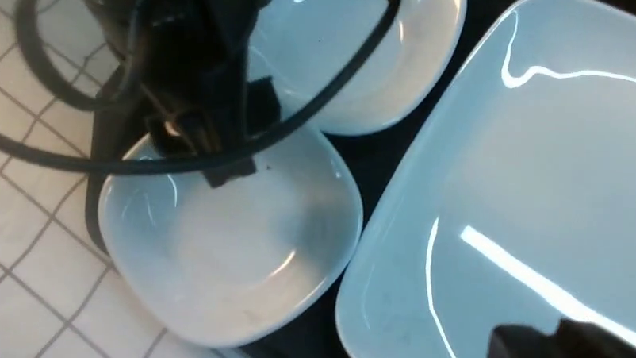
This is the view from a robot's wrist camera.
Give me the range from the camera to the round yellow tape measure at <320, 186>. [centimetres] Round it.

Round yellow tape measure not visible

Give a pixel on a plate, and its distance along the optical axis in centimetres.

<593, 192>, 38 centimeters

